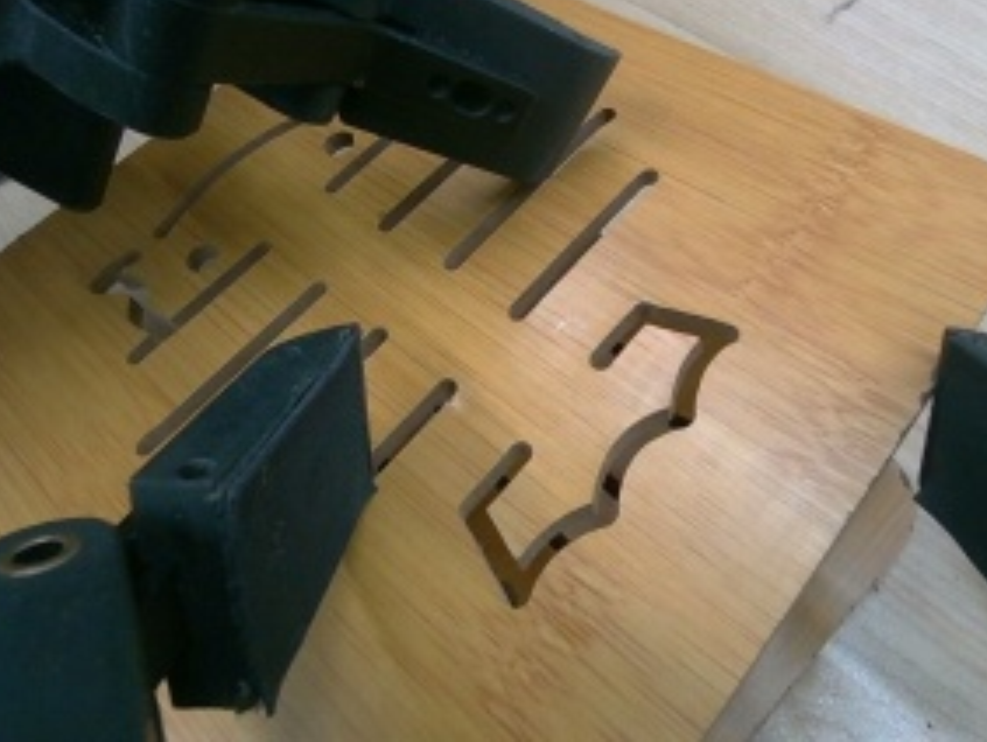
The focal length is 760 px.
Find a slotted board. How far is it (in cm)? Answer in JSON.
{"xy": [820, 232], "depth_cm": 9.8}
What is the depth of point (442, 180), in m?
0.118
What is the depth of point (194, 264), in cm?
11.8
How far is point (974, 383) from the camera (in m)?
0.080
